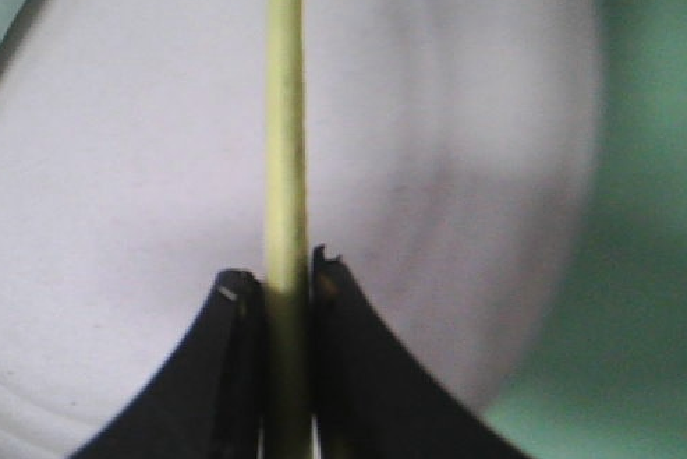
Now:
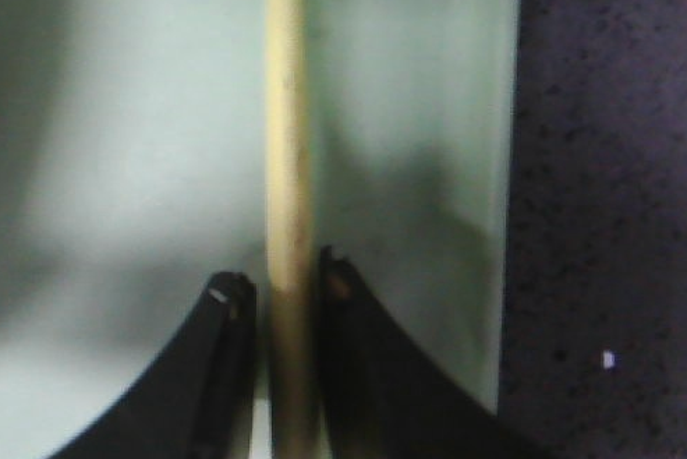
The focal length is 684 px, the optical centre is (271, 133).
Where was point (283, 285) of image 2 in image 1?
moved
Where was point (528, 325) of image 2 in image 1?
out of view
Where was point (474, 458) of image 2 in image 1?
on the gripper
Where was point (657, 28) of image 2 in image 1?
out of view
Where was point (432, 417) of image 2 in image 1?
on the gripper
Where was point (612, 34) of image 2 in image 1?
out of view
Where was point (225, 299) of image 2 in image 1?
on the gripper
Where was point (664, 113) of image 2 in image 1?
out of view
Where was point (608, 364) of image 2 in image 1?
out of view
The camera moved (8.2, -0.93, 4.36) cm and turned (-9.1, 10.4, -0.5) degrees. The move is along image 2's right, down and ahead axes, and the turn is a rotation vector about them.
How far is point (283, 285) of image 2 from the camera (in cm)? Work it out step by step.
In image 1: it moved, so can't triangulate
Depth ~ 11.4 cm
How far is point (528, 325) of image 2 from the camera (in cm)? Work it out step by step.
In image 1: out of view, so can't triangulate
Depth ~ 13.2 cm
